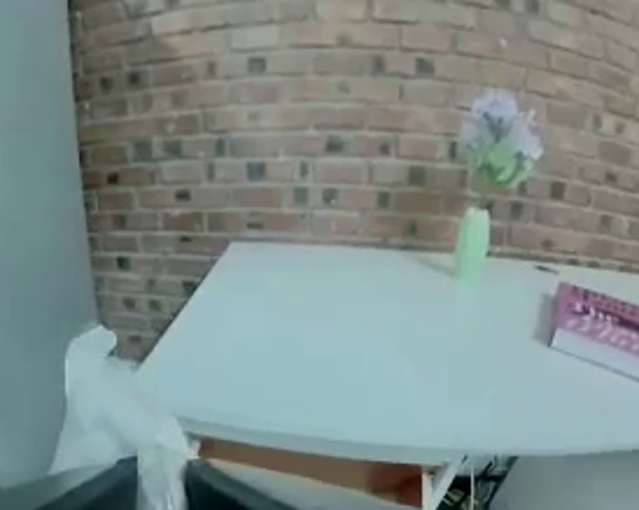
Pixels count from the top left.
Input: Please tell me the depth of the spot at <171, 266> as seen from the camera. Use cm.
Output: 90.7cm.
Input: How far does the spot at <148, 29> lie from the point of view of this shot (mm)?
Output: 734mm.
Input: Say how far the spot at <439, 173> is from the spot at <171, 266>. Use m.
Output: 0.729m.
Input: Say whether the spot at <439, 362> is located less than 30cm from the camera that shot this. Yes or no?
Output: No.
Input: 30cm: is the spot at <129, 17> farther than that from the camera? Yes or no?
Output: Yes.
